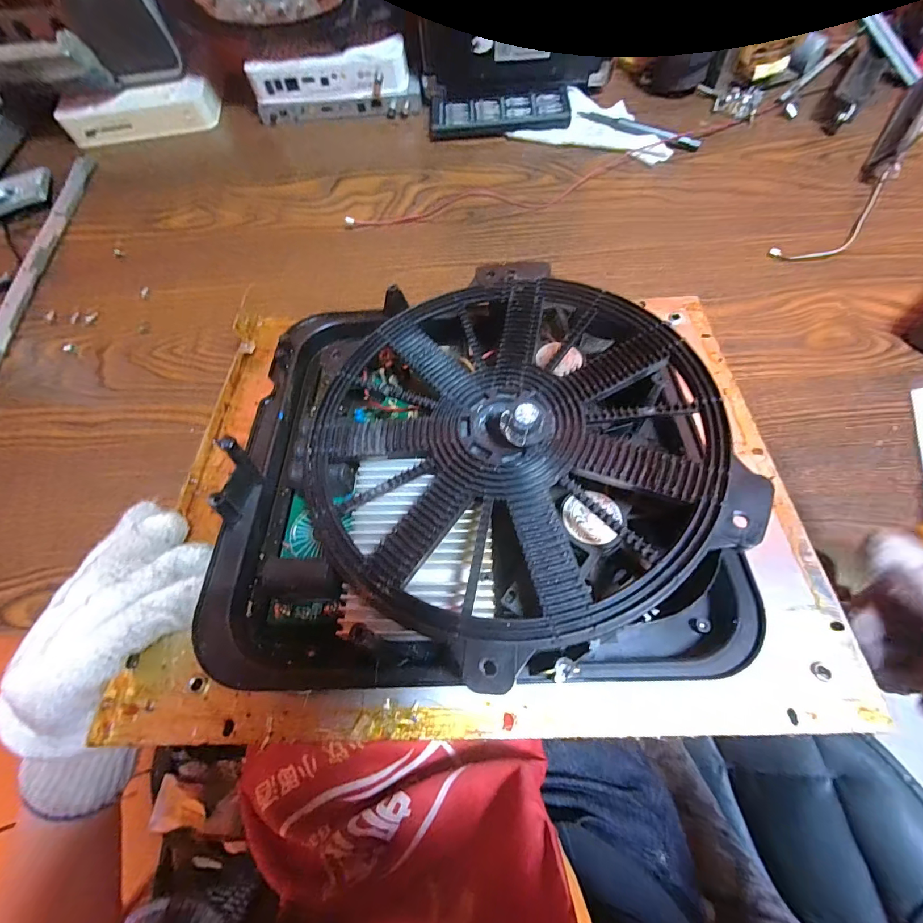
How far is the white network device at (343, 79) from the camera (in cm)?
47.2
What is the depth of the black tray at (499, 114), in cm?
47.4
